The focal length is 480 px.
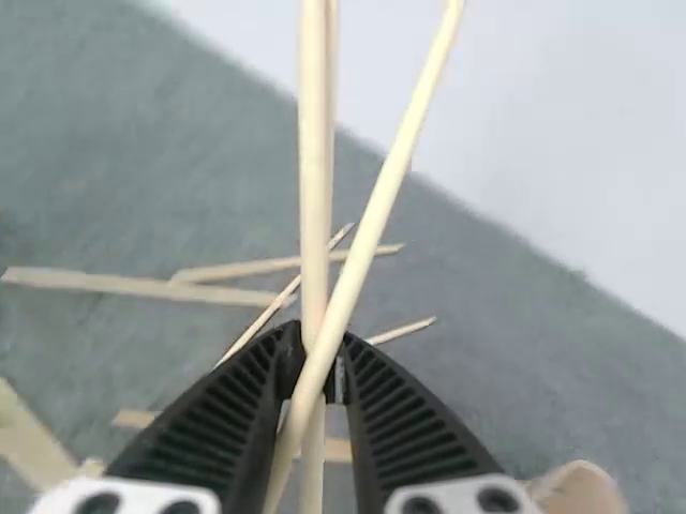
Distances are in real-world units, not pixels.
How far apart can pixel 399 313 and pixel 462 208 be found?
0.15 meters

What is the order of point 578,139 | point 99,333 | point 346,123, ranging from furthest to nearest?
point 346,123 > point 578,139 > point 99,333

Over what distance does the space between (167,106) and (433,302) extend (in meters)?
0.29

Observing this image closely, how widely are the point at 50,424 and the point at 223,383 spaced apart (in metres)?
0.25

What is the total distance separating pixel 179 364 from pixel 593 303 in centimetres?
38.3

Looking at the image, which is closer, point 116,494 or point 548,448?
point 116,494

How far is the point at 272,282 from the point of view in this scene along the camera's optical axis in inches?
14.95

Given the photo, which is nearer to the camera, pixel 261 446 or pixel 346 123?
pixel 261 446

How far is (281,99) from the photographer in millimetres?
485

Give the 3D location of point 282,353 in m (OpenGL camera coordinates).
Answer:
(-0.017, -0.024, -0.118)

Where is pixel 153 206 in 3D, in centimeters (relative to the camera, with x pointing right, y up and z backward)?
(-15.5, 4.1, -38.1)

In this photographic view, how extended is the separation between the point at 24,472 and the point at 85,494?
26.2 cm

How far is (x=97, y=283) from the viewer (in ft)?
1.11

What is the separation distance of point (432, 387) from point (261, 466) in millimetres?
295

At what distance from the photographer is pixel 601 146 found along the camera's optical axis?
1.296 feet

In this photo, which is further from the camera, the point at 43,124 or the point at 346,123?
the point at 346,123

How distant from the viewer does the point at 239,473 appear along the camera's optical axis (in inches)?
3.25

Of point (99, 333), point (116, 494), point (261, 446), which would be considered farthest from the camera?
point (99, 333)

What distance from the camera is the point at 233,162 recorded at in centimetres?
42.6

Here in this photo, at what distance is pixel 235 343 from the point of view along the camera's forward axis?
34.6 cm

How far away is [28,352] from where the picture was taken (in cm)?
30.1

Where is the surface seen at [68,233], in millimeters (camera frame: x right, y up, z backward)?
(-201, 17, -345)

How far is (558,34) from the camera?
0.35 m
